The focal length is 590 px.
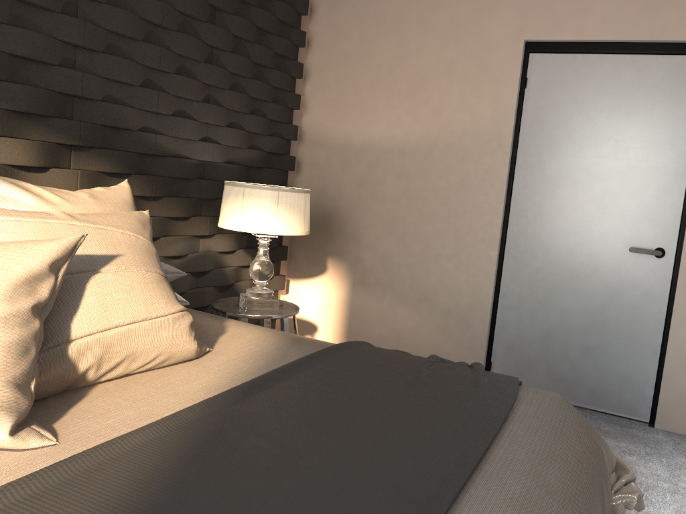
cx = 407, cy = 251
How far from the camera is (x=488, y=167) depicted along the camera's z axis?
355cm

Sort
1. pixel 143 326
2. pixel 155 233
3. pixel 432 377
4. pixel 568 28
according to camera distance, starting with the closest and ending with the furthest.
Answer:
pixel 143 326 → pixel 432 377 → pixel 155 233 → pixel 568 28

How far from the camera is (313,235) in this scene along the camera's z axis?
405cm

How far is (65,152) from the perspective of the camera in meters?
2.40

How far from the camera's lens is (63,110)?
7.75 ft

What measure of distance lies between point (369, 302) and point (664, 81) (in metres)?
2.19

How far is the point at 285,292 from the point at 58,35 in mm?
2252

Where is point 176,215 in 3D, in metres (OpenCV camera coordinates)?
(-1.16, -0.18, 2.97)

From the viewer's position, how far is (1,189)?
164cm

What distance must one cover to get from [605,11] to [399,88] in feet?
4.20

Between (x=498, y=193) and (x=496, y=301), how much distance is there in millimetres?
659

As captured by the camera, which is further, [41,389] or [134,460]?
[41,389]

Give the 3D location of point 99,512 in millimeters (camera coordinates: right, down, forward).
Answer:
(-468, 396, 894)

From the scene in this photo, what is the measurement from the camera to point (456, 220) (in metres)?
3.64

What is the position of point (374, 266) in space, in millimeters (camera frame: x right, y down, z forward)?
(-222, 98, 3885)

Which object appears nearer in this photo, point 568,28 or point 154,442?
point 154,442

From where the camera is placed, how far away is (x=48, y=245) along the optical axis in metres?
1.24

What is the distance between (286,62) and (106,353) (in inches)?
107

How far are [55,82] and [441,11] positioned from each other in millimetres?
2202

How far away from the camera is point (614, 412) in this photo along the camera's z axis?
340 centimetres

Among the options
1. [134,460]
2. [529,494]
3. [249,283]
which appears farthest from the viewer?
[249,283]

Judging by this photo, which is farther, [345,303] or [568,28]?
[345,303]

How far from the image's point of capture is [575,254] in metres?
3.43
